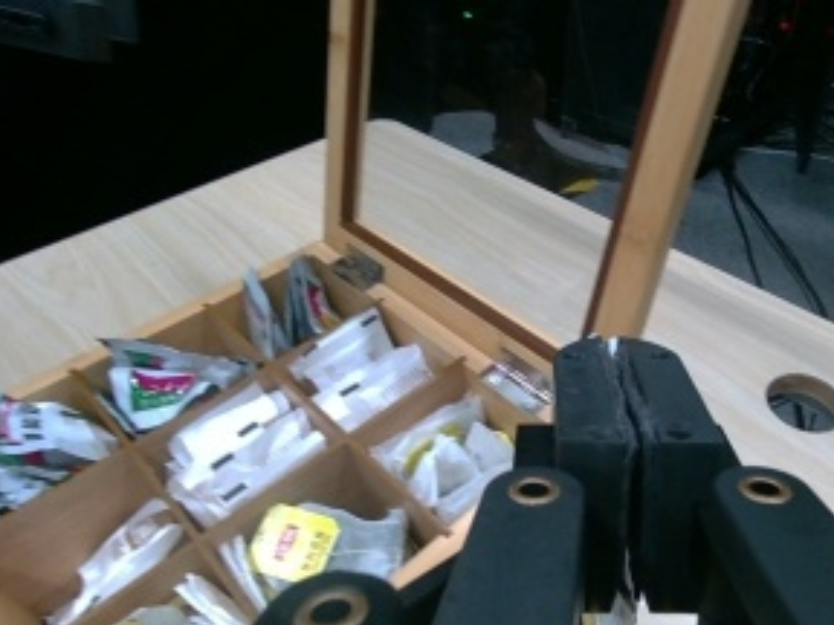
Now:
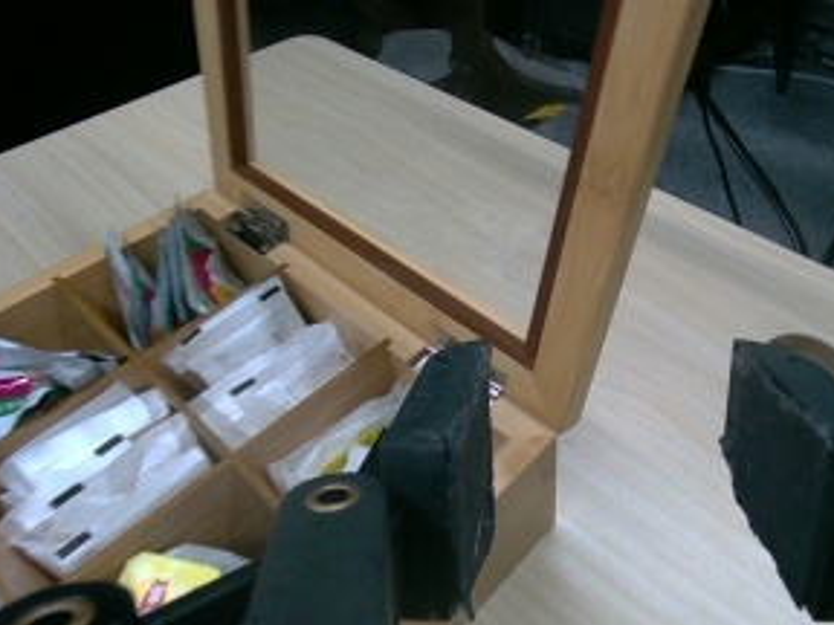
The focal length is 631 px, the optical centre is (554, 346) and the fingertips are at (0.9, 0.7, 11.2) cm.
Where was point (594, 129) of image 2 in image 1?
[632, 194]
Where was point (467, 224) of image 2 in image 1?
[519, 277]
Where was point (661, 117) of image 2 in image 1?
[682, 183]
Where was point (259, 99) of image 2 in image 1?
[367, 166]
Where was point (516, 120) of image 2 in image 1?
[558, 192]
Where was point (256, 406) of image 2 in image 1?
[358, 405]
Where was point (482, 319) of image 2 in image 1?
[540, 341]
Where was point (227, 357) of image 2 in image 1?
[333, 369]
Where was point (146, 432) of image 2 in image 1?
[275, 421]
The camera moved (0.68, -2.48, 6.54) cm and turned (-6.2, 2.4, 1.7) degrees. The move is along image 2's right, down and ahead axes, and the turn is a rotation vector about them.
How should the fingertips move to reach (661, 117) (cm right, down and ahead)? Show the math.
Match in image 1: (682, 183)
Lens distortion: small, but the point shifts too little to triangulate reliably
Depth by eye ≈ 16.5 cm
Right of the camera = (x − centre x) × depth ÷ focal length = (661 − 554) × 16.5 ÷ 631 = 2.8 cm
Down from the camera = (y − centre y) × depth ÷ focal length = (117 − 346) × 16.5 ÷ 631 = -6.0 cm
From the fingertips = (right, down, depth) − fingertips = (2.8, -6.0, 16.5) − (0.9, 0.7, 11.2) = (1.9, -6.7, 5.3) cm
Between the fingers? no
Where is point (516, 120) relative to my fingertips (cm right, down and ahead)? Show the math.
Match in image 1: (558, 192)
Lens distortion: small
With the camera's turn undone = (558, 192) rotated by (6.2, -2.4, -1.7) degrees = (525, 118)
Disparity in x = 525 − 516 = 9 px, too small to triangulate
Depth by eye ≈ 20.1 cm
Right of the camera = (x − centre x) × depth ÷ focal length = (516 − 554) × 20.1 ÷ 631 = -1.2 cm
Down from the camera = (y − centre y) × depth ÷ focal length = (120 − 346) × 20.1 ÷ 631 = -7.2 cm
From the fingertips = (right, down, depth) − fingertips = (-1.2, -7.2, 20.1) − (0.9, 0.7, 11.2) = (-2.1, -7.9, 8.9) cm
Between the fingers? no
